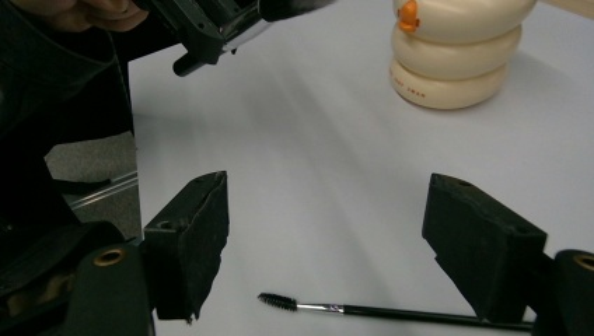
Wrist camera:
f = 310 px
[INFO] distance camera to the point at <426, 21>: 22.3 centimeters
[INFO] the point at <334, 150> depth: 27.7 centimeters
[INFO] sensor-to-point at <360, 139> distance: 27.9 centimeters
